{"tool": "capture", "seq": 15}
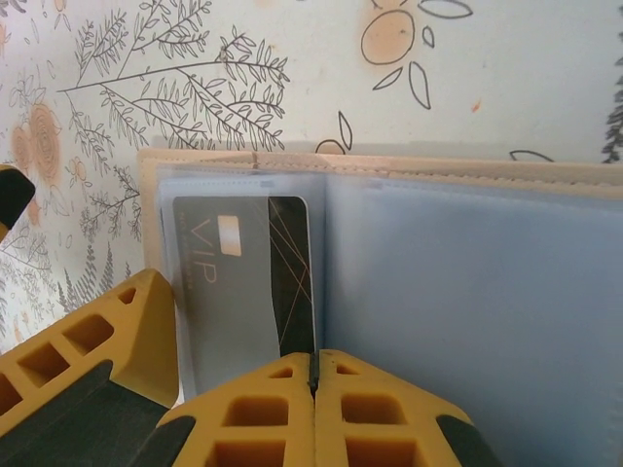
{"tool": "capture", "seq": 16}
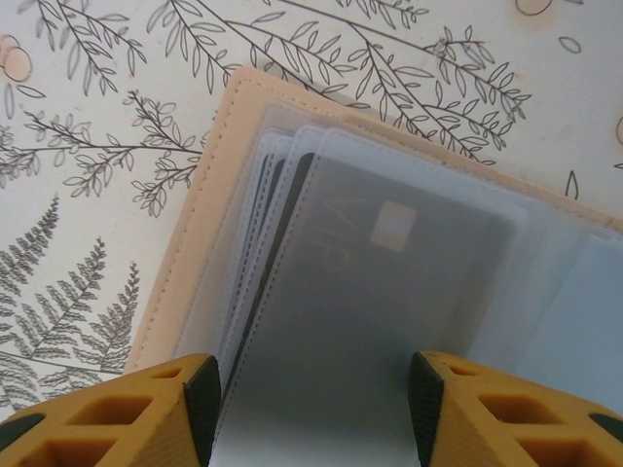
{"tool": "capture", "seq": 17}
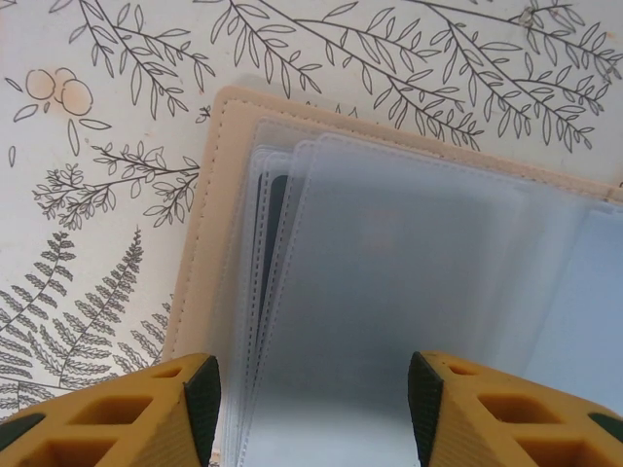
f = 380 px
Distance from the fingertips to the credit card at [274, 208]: 4 centimeters.
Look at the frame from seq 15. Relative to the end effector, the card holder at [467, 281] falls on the right.
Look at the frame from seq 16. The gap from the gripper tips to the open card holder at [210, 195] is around 6 centimeters.
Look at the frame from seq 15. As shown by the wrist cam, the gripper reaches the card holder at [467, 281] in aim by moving up.
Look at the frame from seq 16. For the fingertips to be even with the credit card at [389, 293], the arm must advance 1 centimeter.
